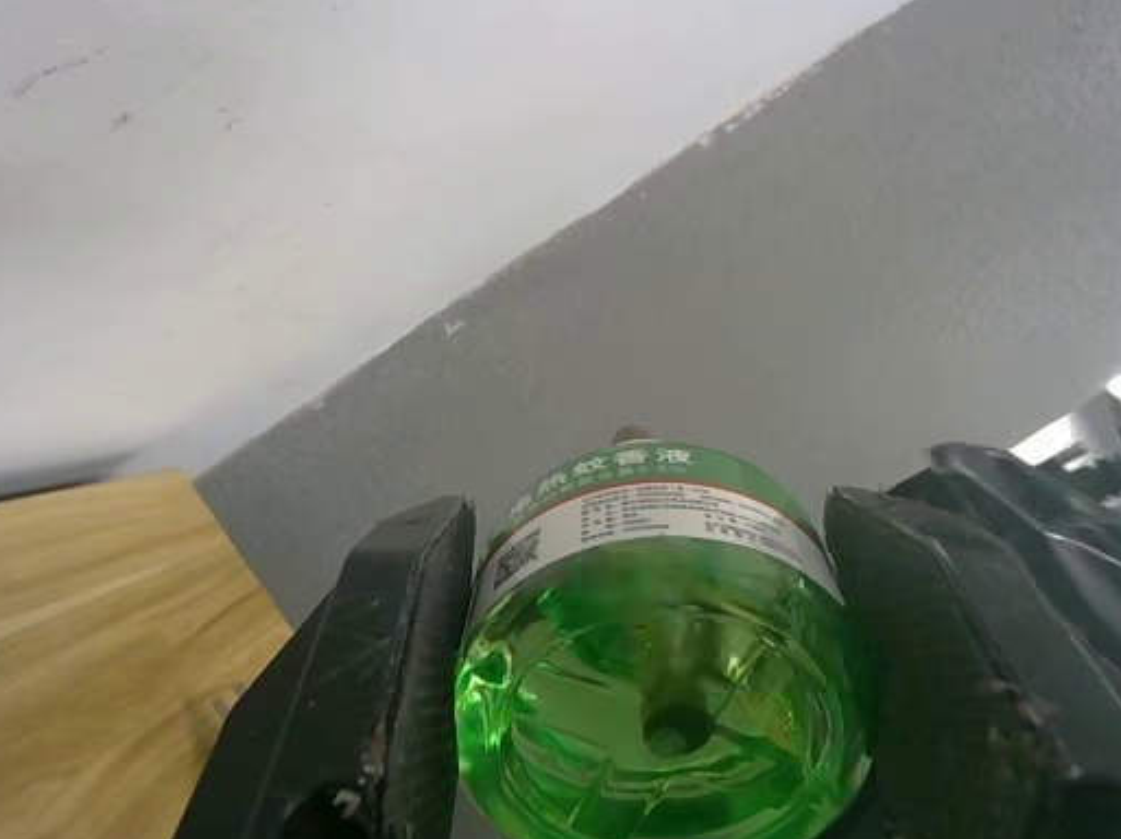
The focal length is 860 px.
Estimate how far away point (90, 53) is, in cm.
18.6
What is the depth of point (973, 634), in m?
0.066
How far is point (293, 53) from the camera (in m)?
0.224
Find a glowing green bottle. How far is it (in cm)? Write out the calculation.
Location: (652, 667)
Edge pixels: (459, 663), (859, 663)
Apparent size = 859 - 459 = 400 px
True size: about 3.8 cm
Distance from the camera = focal length * true size / apparent size = 860 * 3.8 / 400 = 8.2 cm
